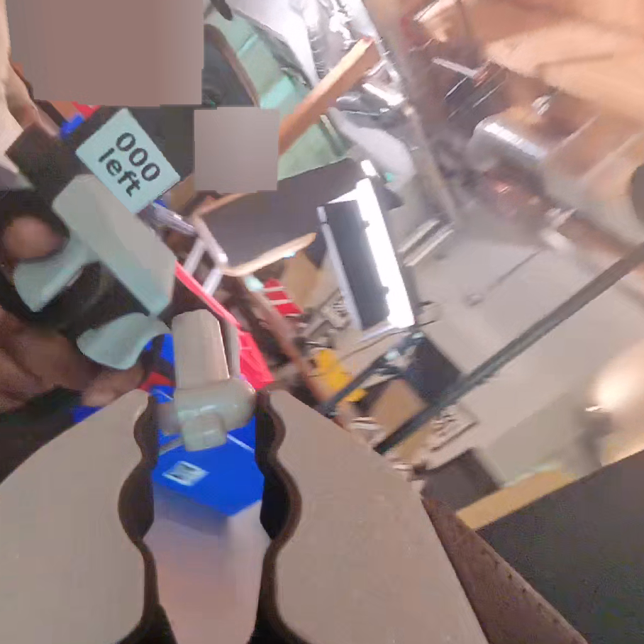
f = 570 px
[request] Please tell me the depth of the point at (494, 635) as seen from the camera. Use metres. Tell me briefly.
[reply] The z-distance from the camera to the point at (494, 635) is 0.071m.
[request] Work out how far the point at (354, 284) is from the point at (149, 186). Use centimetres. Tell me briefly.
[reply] Measured in 3D, the distance from the point at (354, 284) to the point at (149, 186) is 83.0cm.
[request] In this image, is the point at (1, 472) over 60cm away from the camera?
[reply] No
